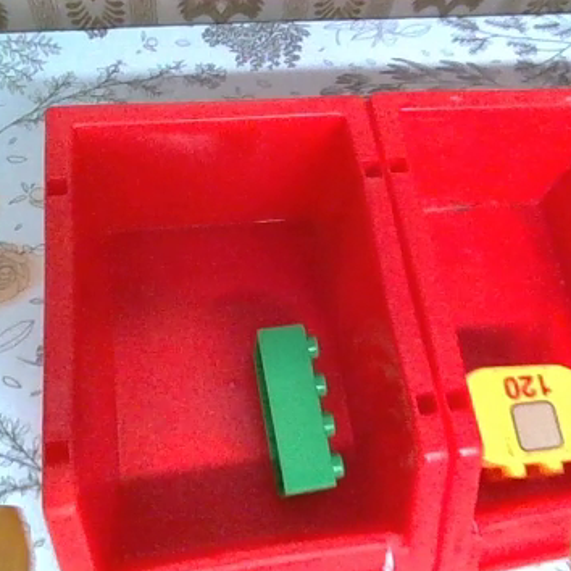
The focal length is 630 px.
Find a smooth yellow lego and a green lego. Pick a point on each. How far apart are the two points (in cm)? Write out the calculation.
Smooth yellow lego: at (537, 413), depth ≈ 24.8 cm
Green lego: at (308, 466), depth ≈ 23.0 cm
Difference in the image plane ≈ 9.3 cm
Depth difference = 24.8 − 23.0 = 1.8 cm
Distance = √(difference in the image plane² + depth difference²) = √(9.3² + 1.8²) = 9.5 cm
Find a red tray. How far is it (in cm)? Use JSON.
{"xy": [557, 249], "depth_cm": 31.4}
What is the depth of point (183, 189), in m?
0.267
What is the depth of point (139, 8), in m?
0.353
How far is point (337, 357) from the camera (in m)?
0.278
